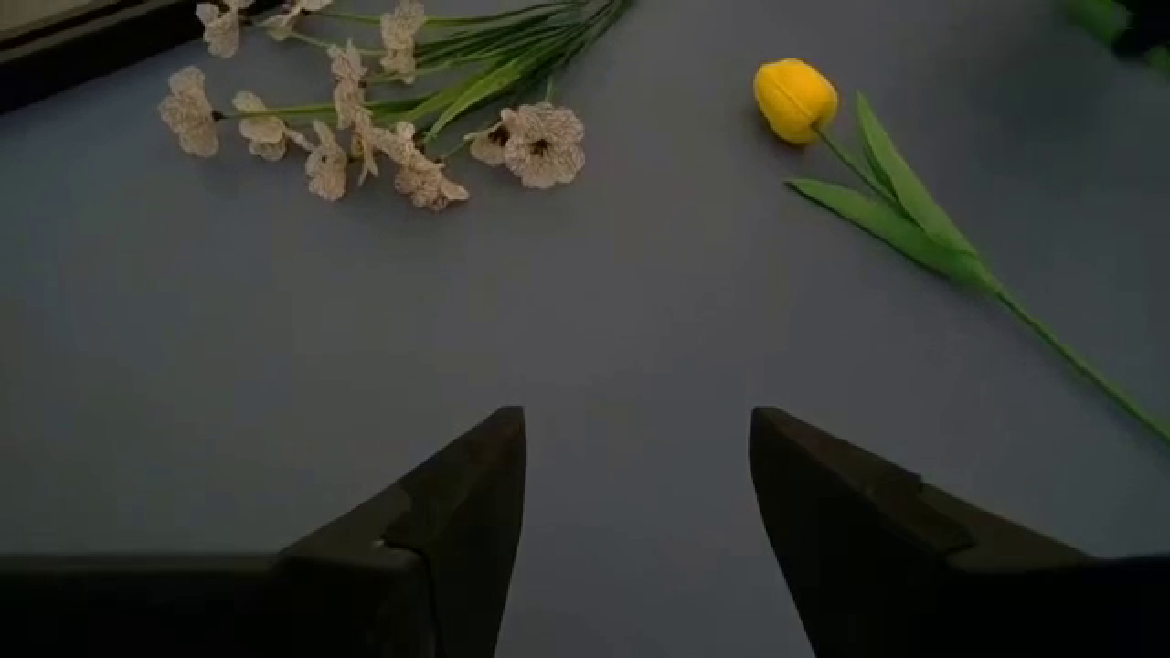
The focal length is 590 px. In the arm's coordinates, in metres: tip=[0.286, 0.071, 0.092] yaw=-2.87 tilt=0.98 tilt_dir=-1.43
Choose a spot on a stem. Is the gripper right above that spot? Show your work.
Stem: pixel (1033, 322)
Where the gripper would land: (565, 567)
Gap right in the picture: about 0.213 m
Gap up in the picture: about 0.113 m
Picture right, in the arm's axes = (cos(yaw), sin(yaw)) = (cos(-2.87), sin(-2.87)) = (-0.963, -0.268)
Picture up, in the arm's axes = (-sin(yaw), cos(yaw)) = (0.268, -0.963)
Move = gap right * picture right + gap up * picture up = 0.213 * (-0.963, -0.268) + 0.113 * (0.268, -0.963) = (-0.175, -0.166) m
New position = tip + move = (0.286, 0.071) + (-0.175, -0.166) = (0.111, -0.095) m
Length of the move = sqrt((-0.175)^2 + (-0.166)^2) = 0.241 m
Lined up (within 0.02 m)? 0.241 >= 0.02, so no
